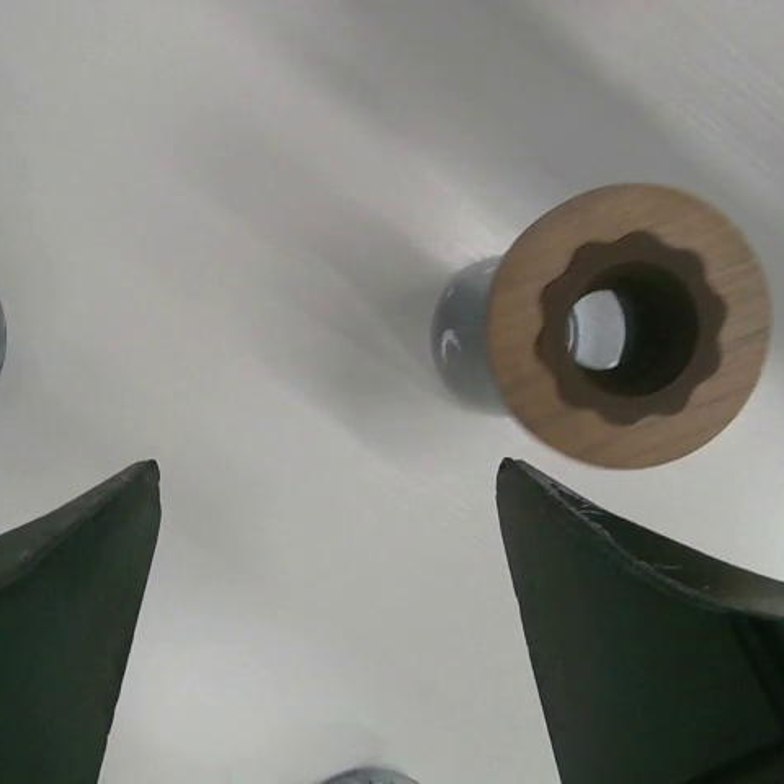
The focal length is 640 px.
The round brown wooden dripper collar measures 9.9 cm across.
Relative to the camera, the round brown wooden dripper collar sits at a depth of 21.9 cm.
